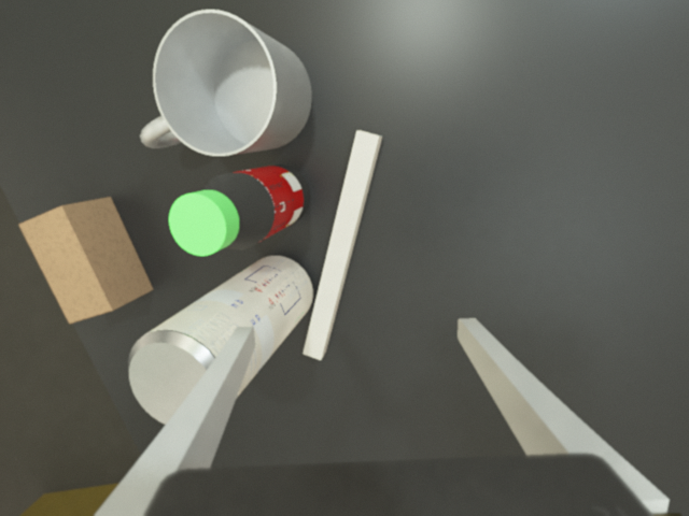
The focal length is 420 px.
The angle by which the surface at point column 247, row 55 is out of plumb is 90 degrees.
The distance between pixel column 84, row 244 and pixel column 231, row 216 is 6in.
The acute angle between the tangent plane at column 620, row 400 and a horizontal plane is 0 degrees.
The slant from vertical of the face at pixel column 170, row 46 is 1 degree.
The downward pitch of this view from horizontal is 69 degrees.
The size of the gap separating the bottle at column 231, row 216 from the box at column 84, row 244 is 5in.
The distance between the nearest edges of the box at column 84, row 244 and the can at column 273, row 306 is 3in.
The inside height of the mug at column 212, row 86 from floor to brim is 2in.
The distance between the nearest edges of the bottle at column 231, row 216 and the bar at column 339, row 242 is 1in.
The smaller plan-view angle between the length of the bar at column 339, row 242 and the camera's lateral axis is 76 degrees.
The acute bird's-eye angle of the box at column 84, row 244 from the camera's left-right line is 70 degrees.
